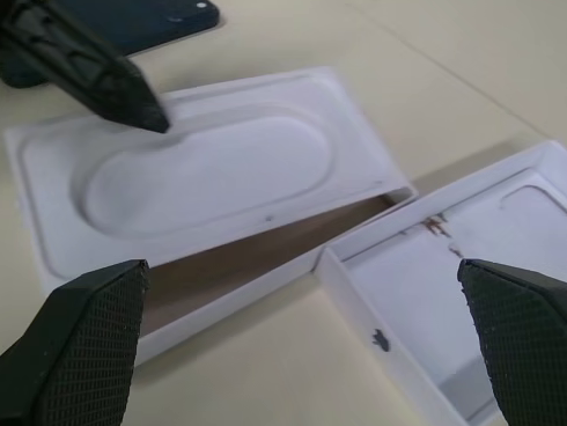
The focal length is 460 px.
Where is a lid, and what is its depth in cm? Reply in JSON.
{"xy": [262, 154], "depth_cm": 23.0}
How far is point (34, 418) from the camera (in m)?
0.056
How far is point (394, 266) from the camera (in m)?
0.220
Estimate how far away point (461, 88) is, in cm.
31.7
